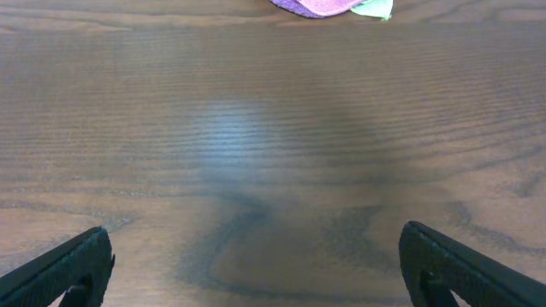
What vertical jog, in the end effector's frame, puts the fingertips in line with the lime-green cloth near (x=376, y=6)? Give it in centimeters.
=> up by 6.9cm
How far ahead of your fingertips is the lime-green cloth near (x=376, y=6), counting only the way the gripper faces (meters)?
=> 0.253m
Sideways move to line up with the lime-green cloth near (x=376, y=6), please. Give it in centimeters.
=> right by 12.6cm
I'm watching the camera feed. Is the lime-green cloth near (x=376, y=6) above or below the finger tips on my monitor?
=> above
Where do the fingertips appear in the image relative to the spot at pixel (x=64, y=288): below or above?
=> above
